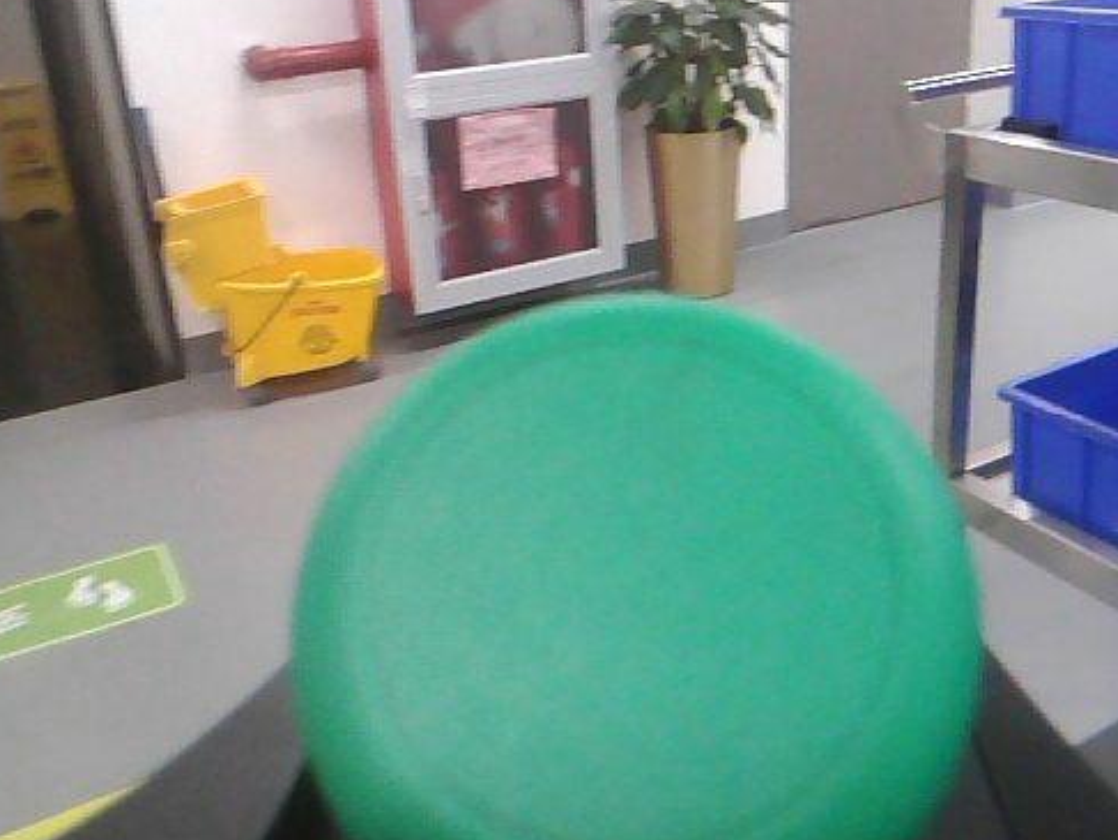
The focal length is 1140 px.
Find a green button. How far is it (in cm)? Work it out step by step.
Position in the image: (640, 624)
Edge pixels: (295, 627), (976, 627)
Span in the image = 976 - 295 = 681 px
Real span ≈ 4.4 cm
Distance = focal length × real span / span in the image = 1140 × 4.4 / 681 = 7.4 cm
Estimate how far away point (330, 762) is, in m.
0.072
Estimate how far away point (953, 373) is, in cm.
159.7
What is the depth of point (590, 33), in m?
3.403
